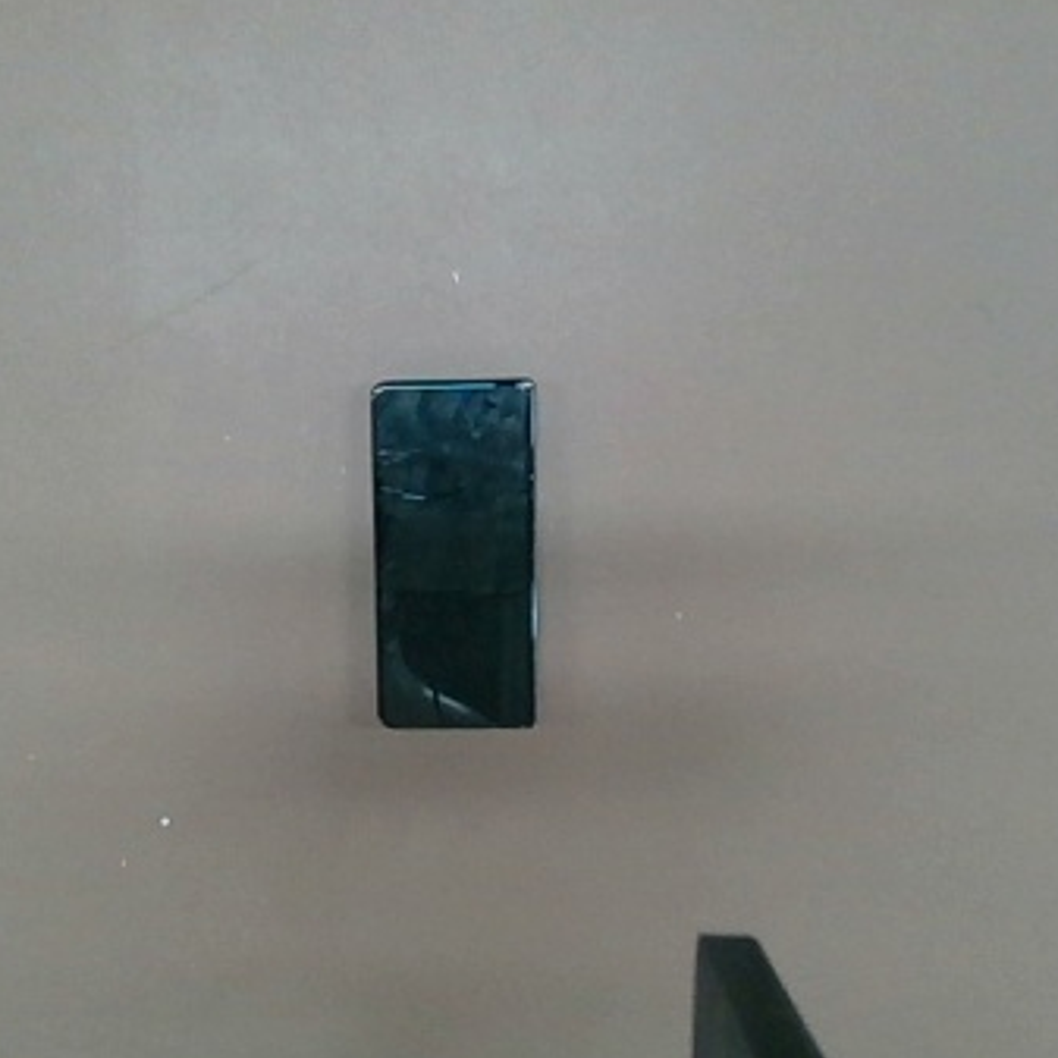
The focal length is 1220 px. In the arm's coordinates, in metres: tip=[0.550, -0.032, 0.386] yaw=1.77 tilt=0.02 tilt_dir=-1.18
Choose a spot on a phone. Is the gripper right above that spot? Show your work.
Phone: pixel (456, 554)
Where the gripper would land: (412, 550)
Gap right in the picture ≈ 0.020 m
Gap up in the picture ≈ -0.002 m
Picture right, in the arm's axes = (cos(yaw), sin(yaw)) = (cos(1.77), sin(1.77)) = (-0.198, 0.980)
Picture up, in the arm's axes = (-sin(yaw), cos(yaw)) = (-0.980, -0.198)
Move = gap right × picture right + gap up × picture up = 0.020 × (-0.198, 0.980) + (-0.002) × (-0.980, -0.198) = (-0.002, 0.020) m
Target = tip + move = (0.550, -0.032) + (-0.002, 0.020) = (0.548, -0.012) m
Distance to move = √((-0.002)² + 0.020²) = 0.02010 m
Lined up (within 0.02 m)? 0.02010 ≥ 0.02, so no
